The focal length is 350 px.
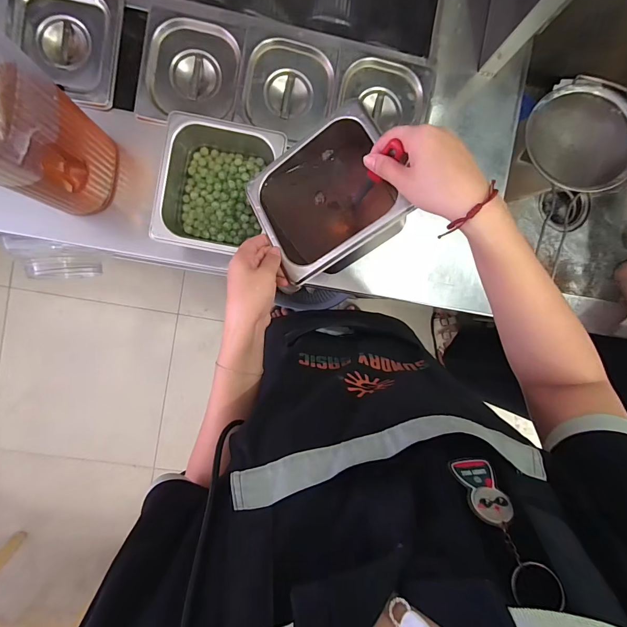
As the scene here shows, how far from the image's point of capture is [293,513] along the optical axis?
0.737 feet

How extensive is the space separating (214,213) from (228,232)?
0.033m

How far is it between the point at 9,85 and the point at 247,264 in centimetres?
27.8

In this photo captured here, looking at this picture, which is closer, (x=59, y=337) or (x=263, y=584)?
(x=263, y=584)

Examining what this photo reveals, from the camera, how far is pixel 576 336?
0.326 metres

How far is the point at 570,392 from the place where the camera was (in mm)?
330

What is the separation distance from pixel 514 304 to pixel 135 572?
35.2 cm

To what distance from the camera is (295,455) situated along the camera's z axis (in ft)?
0.845

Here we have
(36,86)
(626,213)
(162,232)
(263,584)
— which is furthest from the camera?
(626,213)

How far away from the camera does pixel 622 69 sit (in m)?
0.847

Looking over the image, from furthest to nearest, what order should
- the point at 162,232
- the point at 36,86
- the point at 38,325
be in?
the point at 38,325 > the point at 162,232 > the point at 36,86

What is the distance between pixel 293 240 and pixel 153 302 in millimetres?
1065

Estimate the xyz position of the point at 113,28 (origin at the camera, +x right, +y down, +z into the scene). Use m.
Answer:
(-0.302, -0.431, 0.532)

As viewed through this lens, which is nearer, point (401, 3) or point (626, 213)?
point (401, 3)

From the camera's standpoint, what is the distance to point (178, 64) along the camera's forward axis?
21.50 inches

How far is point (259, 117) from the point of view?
56.6 centimetres

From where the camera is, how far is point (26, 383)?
1.307 metres

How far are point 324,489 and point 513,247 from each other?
24.6cm

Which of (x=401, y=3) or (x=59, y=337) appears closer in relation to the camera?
(x=401, y=3)

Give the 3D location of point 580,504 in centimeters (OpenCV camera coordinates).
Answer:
(16.2, 11.6, 21.6)

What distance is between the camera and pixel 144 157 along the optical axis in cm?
59.1

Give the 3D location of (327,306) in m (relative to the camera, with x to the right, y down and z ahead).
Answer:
(0.044, -0.020, 1.086)

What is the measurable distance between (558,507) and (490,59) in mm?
646
